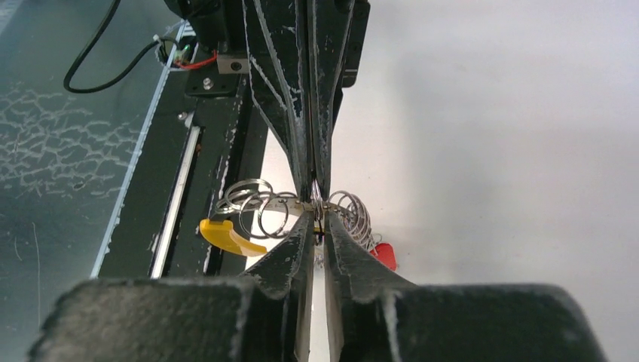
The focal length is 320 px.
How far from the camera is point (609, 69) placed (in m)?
0.36

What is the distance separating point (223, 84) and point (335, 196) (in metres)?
0.22

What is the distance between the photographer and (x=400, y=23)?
0.44m

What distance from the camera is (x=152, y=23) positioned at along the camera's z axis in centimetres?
50.3

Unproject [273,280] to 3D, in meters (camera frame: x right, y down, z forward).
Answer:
(-0.011, 0.023, 0.075)

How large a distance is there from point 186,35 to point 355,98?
0.926ft

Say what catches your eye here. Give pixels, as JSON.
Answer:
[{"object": "keyring", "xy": [259, 204]}]

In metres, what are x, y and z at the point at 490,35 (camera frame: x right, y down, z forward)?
(0.214, -0.184, 0.408)

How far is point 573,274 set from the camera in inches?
11.19

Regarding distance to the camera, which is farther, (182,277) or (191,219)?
(191,219)

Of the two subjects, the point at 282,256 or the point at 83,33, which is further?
the point at 83,33

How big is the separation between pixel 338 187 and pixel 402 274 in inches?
4.32

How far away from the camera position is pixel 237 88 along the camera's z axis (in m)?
0.42

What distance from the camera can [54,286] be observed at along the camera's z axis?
0.34 metres

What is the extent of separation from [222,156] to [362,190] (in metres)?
0.17

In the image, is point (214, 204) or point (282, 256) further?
point (214, 204)

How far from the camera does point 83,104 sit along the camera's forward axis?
44.8 centimetres

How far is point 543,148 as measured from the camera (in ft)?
1.10
